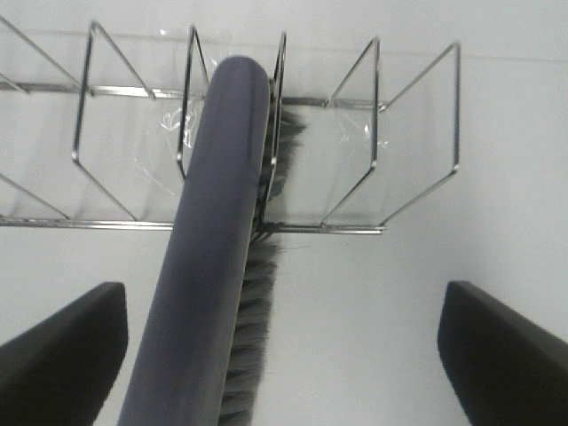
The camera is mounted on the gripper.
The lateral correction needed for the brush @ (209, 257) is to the left.
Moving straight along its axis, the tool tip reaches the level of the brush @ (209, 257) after 42 millimeters.
